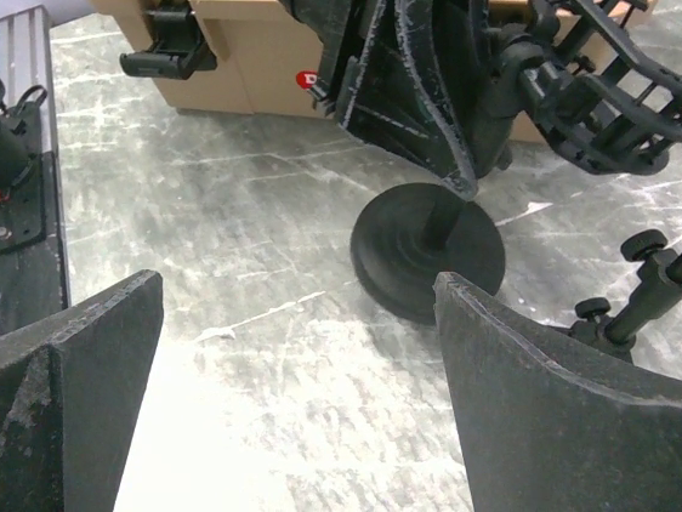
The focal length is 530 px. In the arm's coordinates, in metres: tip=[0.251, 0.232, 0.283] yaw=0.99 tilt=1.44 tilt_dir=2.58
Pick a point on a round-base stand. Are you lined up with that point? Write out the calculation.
Round-base stand: at (426, 233)
Going straight down, the gripper lands at: (359, 450)
Error right in the image ~ 0.057 m
Error up in the image ~ 0.125 m
Image right, in the arm's axes = (cos(yaw), sin(yaw)) = (cos(0.99), sin(0.99)) = (0.549, 0.836)
Image up, in the arm's axes = (-sin(yaw), cos(yaw)) = (-0.836, 0.549)
Move = error right * image right + error up * image up = 0.057 * (0.549, 0.836) + 0.125 * (-0.836, 0.549) = (-0.073, 0.116) m
Goal = tip + move = (0.251, 0.232) + (-0.073, 0.116) = (0.178, 0.348) m
Length of the move = sqrt((-0.073)**2 + 0.116**2) = 0.137 m
Lined up (within 0.02 m)? 0.137 >= 0.02, so no
